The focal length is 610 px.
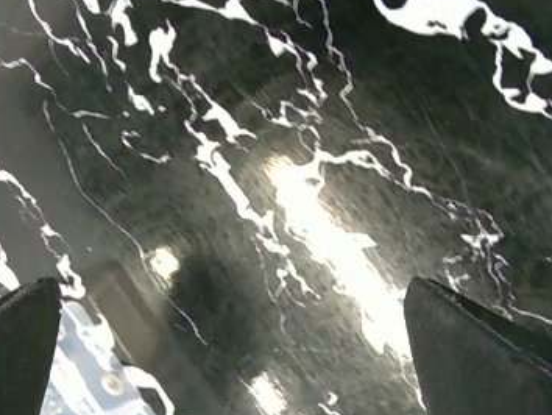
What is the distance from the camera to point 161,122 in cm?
25.0

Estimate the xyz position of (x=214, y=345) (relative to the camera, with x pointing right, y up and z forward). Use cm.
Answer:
(-2.9, -6.4, 28.3)

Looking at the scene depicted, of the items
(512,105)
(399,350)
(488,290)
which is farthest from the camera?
(399,350)

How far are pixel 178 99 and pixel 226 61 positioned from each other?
0.087 ft

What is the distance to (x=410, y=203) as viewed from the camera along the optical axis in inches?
9.00

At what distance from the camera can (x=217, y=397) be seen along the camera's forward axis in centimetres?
29.4

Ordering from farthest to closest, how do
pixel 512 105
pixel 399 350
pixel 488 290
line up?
pixel 399 350, pixel 488 290, pixel 512 105

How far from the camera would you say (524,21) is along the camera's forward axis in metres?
0.196

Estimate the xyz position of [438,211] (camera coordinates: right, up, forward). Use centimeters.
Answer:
(5.9, -0.1, 22.6)

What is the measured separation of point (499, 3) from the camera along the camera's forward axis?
0.643 feet

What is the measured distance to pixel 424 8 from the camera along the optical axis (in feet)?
0.667

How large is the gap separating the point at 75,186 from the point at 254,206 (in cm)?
8.8

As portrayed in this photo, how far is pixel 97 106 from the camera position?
0.257 metres

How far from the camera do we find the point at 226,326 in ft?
0.908

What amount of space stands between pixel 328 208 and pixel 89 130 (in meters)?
0.110

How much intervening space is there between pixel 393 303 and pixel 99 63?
155mm

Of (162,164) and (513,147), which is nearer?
(513,147)

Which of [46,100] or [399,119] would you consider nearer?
[399,119]

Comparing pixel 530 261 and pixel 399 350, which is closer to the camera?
pixel 530 261

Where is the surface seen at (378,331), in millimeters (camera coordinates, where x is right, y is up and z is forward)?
(41, -51, 252)

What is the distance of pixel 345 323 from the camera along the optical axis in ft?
0.839

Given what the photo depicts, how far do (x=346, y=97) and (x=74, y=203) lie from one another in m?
0.138

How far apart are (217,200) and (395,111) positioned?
8.2 centimetres
